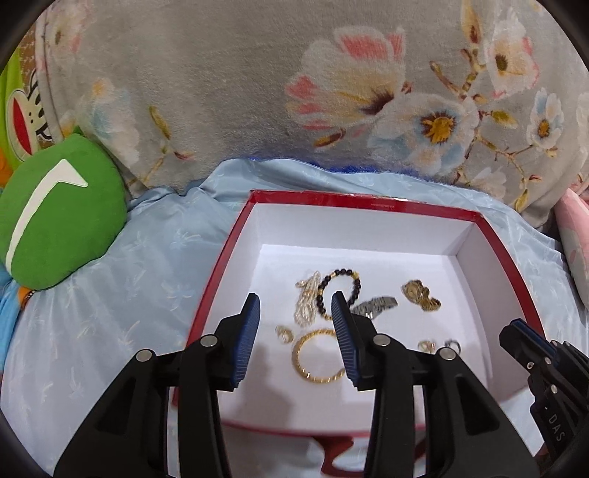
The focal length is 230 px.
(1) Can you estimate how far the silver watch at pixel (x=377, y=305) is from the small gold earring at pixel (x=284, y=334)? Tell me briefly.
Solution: Close to 112mm.
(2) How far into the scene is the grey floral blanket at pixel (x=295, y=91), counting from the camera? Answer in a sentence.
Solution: It's 281mm away.
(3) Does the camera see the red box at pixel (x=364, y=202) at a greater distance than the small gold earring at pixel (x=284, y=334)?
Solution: Yes.
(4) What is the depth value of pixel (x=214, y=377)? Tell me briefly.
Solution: Maybe 62mm.
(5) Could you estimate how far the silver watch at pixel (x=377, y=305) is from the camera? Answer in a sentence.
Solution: I'd say 244mm.
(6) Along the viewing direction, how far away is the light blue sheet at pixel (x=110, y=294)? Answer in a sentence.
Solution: The depth is 239mm.
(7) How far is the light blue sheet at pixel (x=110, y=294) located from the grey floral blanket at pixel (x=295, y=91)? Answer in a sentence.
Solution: I get 398mm.
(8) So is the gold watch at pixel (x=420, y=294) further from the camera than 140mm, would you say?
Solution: Yes.
